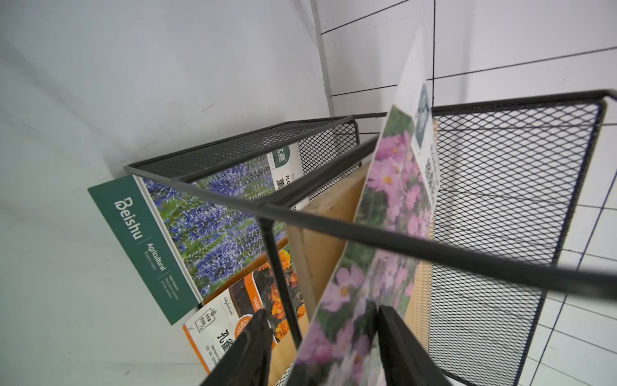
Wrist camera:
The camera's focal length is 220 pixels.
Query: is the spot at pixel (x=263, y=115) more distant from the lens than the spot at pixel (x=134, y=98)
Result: yes
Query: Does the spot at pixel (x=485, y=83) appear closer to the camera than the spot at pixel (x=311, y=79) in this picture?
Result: yes
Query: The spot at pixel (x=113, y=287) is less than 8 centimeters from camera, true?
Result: no
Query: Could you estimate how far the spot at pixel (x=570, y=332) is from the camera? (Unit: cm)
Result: about 28.5 centimeters
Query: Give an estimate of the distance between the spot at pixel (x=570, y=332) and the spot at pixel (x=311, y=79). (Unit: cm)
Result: about 46.7 centimeters
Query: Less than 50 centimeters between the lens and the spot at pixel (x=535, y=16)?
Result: yes
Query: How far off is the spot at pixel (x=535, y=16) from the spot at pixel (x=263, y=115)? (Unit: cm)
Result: about 28.0 centimeters
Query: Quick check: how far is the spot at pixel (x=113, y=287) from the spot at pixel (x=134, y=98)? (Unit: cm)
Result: about 13.1 centimeters
